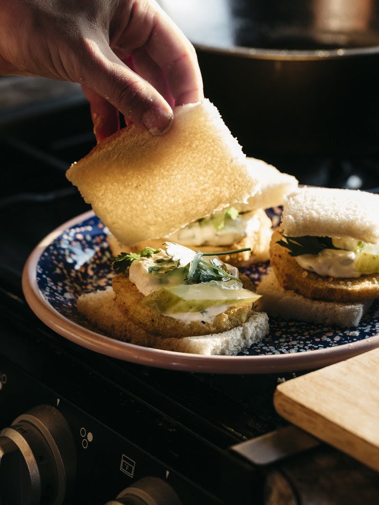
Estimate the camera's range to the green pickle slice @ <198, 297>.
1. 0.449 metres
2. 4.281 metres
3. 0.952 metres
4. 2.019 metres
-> 1
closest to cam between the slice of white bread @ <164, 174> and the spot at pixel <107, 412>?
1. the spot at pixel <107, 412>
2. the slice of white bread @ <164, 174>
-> 1
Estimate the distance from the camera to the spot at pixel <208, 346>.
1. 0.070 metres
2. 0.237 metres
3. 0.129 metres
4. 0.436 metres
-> 4
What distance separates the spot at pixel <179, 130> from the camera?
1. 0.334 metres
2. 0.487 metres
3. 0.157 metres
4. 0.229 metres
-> 2
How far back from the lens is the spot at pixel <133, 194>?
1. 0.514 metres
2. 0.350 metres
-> 1
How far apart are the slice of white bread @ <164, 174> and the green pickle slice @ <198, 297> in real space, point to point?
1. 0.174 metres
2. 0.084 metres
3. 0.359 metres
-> 2
